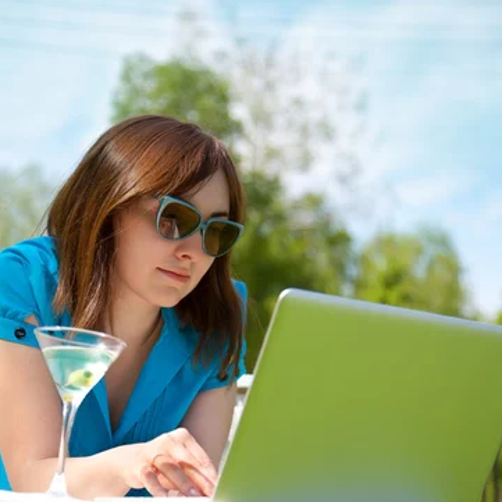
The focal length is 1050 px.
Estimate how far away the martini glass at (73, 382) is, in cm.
180.3
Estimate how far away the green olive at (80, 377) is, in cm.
183.6
